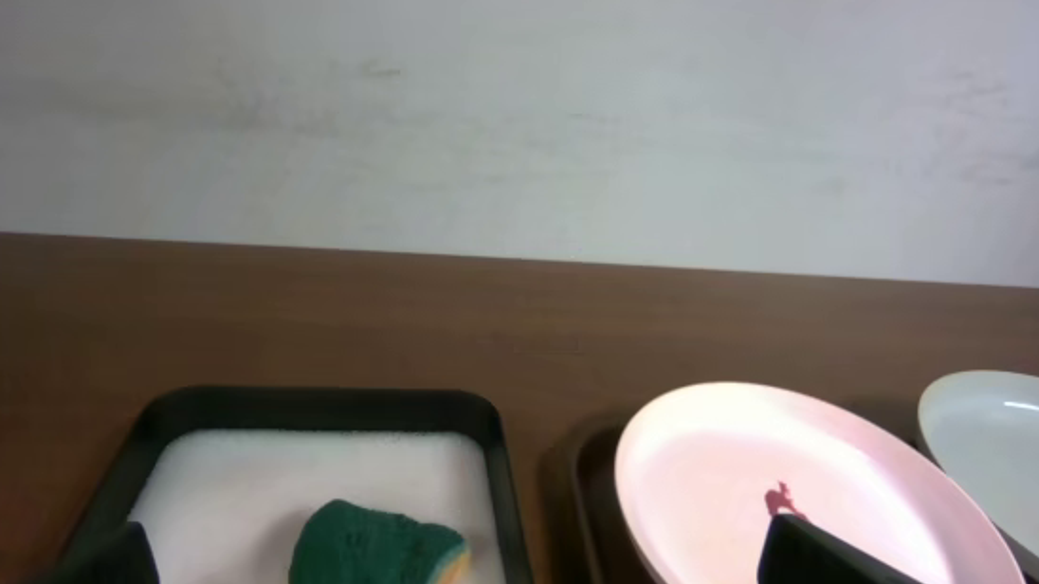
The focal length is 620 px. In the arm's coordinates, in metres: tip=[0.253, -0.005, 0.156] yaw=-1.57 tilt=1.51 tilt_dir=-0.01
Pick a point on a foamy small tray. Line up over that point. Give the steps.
Foamy small tray: pixel (239, 456)
Where the gripper would land: below the image
Error right in the image ~ -0.109 m
Error up in the image ~ 0.193 m
Image right, in the arm's axes = (cos(yaw), sin(yaw)) = (cos(-1.57), sin(-1.57)) = (0.001, -1.000)
Image up, in the arm's axes = (-sin(yaw), cos(yaw)) = (1.000, 0.001)
Move = error right * image right + error up * image up = -0.109 * (0.001, -1.000) + 0.193 * (1.000, 0.001) = (0.193, 0.109) m
Goal = tip + move = (0.253, -0.005) + (0.193, 0.109) = (0.446, 0.104) m
Length of the move = sqrt(0.193**2 + 0.109**2) = 0.222 m
Lined up before the move (within 0.02 m)? 0.222 >= 0.02, so no
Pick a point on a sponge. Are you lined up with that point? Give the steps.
Sponge: pixel (378, 562)
Where the gripper would land: below the image
Error right in the image ~ -0.024 m
Error up in the image ~ 0.108 m
Image right, in the arm's axes = (cos(yaw), sin(yaw)) = (cos(-1.57), sin(-1.57)) = (0.001, -1.000)
Image up, in the arm's axes = (-sin(yaw), cos(yaw)) = (1.000, 0.001)
Move = error right * image right + error up * image up = -0.024 * (0.001, -1.000) + 0.108 * (1.000, 0.001) = (0.108, 0.024) m
Goal = tip + move = (0.253, -0.005) + (0.108, 0.024) = (0.361, 0.019) m
Length of the move = sqrt(0.108**2 + 0.024**2) = 0.111 m
Lined up (within 0.02 m)? 0.111 >= 0.02, so no
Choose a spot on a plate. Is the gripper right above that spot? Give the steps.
Plate: pixel (740, 454)
Where the gripper would land: below the image
Error right in the image ~ 0.174 m
Error up in the image ~ 0.210 m
Image right, in the arm's axes = (cos(yaw), sin(yaw)) = (cos(-1.57), sin(-1.57)) = (0.001, -1.000)
Image up, in the arm's axes = (-sin(yaw), cos(yaw)) = (1.000, 0.001)
Move = error right * image right + error up * image up = 0.174 * (0.001, -1.000) + 0.210 * (1.000, 0.001) = (0.210, -0.174) m
Goal = tip + move = (0.253, -0.005) + (0.210, -0.174) = (0.463, -0.179) m
Length of the move = sqrt(0.210**2 + (-0.174)**2) = 0.273 m
Lined up (within 0.02 m)? 0.273 >= 0.02, so no
